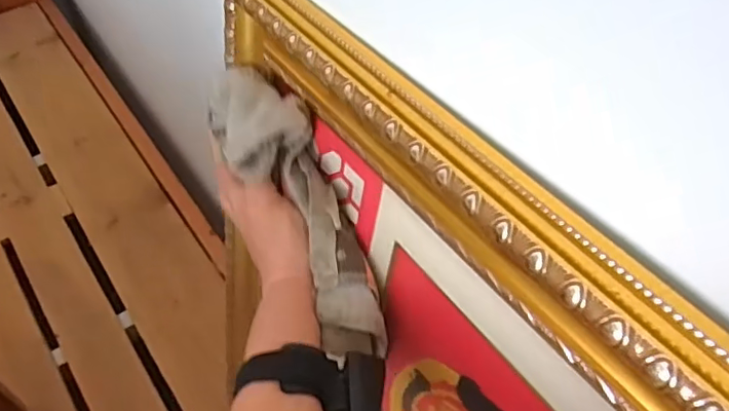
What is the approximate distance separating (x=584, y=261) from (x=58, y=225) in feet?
3.35

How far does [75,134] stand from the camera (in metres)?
1.20

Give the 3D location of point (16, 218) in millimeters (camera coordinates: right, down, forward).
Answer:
(-626, 23, 1067)

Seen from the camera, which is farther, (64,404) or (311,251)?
(64,404)

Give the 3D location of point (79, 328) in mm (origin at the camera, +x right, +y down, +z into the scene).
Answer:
(-453, 195, 943)

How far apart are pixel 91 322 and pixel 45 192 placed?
0.30m

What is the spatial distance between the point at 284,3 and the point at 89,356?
2.400 ft

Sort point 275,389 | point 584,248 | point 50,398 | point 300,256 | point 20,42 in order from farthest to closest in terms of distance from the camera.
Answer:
point 20,42 > point 50,398 > point 300,256 > point 275,389 > point 584,248

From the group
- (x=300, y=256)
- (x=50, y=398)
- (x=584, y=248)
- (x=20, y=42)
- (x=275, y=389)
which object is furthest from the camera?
(x=20, y=42)

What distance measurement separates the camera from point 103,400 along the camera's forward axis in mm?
898

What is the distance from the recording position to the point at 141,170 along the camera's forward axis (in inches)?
45.11

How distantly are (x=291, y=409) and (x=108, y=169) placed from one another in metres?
0.93

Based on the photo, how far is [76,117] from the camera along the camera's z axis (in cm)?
122.6

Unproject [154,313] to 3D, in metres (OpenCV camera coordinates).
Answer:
(-0.349, 0.180, 0.986)

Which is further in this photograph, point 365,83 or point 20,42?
point 20,42

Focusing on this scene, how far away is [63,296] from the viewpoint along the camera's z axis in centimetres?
96.5

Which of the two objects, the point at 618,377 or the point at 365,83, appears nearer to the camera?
the point at 618,377

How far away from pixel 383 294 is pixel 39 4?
4.389ft

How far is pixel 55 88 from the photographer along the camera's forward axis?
126.4 cm

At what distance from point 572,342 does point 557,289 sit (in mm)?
40

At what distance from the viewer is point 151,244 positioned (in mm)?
1049

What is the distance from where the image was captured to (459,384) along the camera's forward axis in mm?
409

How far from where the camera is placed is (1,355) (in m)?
0.93
